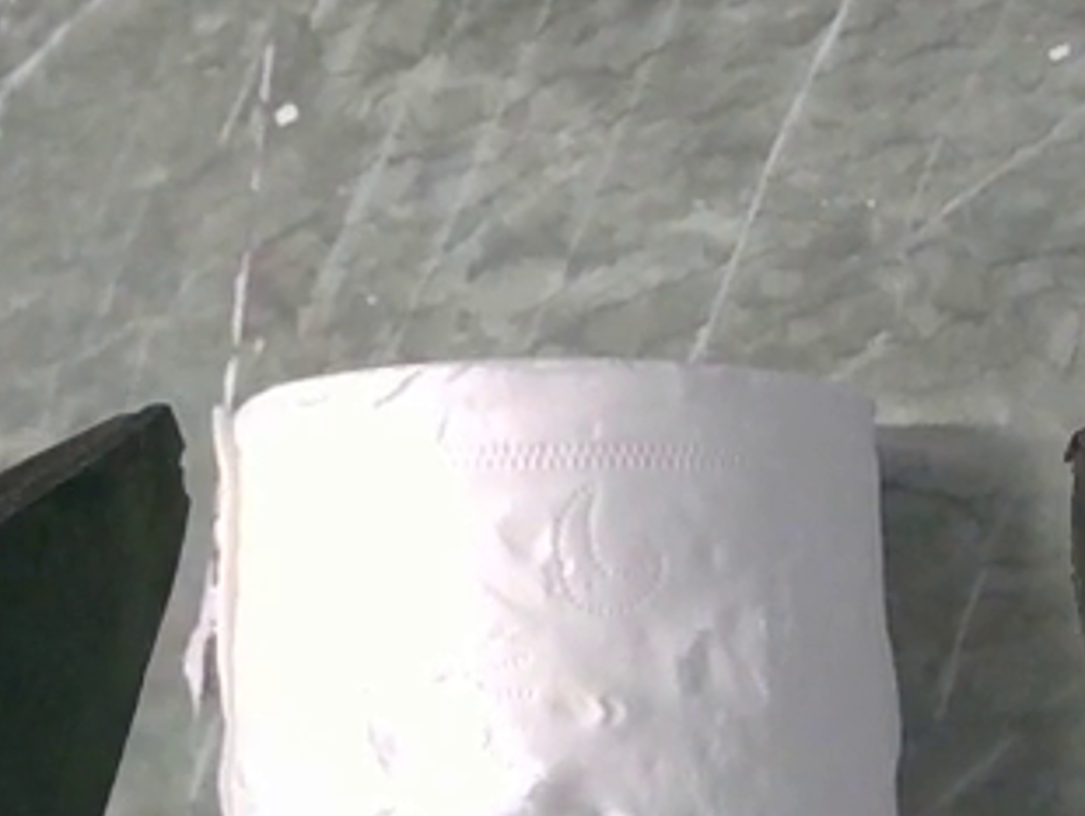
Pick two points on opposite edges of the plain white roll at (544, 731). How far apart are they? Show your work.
True size ~ 10.7 cm
Opposite edges: (225, 731), (897, 731)
Apparent size = 897 - 225 = 672 px
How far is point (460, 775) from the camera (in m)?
0.211
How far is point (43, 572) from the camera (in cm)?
11.8
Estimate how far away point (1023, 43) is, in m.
0.308
